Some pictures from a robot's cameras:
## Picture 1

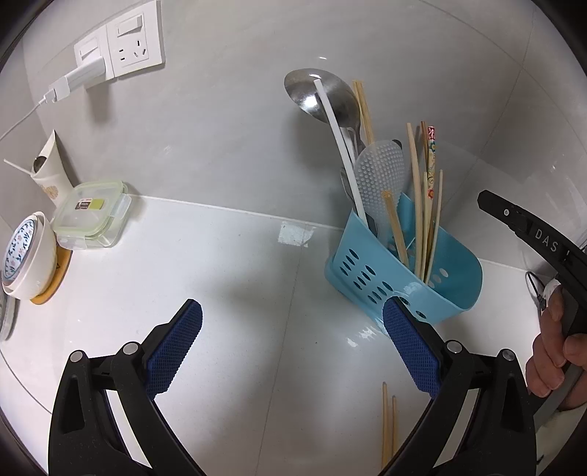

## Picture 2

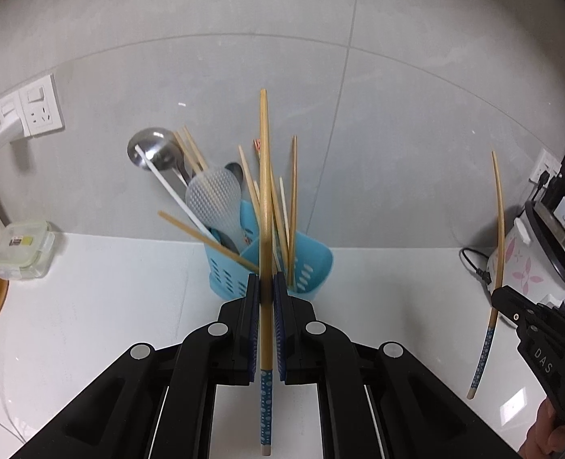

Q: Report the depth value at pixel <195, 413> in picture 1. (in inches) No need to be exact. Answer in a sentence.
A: That's 8 inches.
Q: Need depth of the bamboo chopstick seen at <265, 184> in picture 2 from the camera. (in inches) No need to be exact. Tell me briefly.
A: Somewhere near 6 inches.
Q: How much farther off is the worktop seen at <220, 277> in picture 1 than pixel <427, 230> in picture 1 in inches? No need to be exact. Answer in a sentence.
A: It's 4 inches farther away.
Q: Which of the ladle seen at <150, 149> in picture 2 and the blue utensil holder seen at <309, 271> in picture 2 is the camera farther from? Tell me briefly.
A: Farther: the blue utensil holder
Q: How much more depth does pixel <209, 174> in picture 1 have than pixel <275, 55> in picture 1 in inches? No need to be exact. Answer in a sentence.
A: Pixel <209, 174> in picture 1 sits 6 inches further back.
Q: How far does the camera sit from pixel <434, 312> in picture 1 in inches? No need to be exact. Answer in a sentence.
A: I'd say 7 inches.
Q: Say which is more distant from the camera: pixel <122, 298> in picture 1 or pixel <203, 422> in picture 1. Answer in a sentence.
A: Pixel <122, 298> in picture 1 is more distant.
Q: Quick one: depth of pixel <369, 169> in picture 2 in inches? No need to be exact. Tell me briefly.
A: Estimated at 13 inches.
